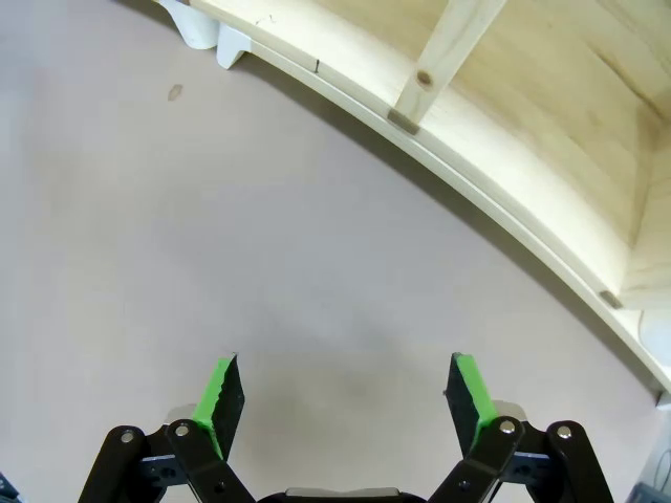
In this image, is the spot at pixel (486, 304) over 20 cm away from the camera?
yep
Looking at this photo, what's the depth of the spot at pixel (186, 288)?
About 24.5 cm from the camera.
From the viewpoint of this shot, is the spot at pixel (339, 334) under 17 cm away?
nope
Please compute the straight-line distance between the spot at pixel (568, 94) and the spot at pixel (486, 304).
Somewhere around 17.3 cm.
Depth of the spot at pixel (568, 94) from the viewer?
It's about 22.7 cm away.
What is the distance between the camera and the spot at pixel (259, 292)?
Somewhere near 25.1 cm.
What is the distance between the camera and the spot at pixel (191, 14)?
I'd say 23.9 cm.
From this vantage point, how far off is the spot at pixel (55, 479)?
Approximately 20.4 cm.
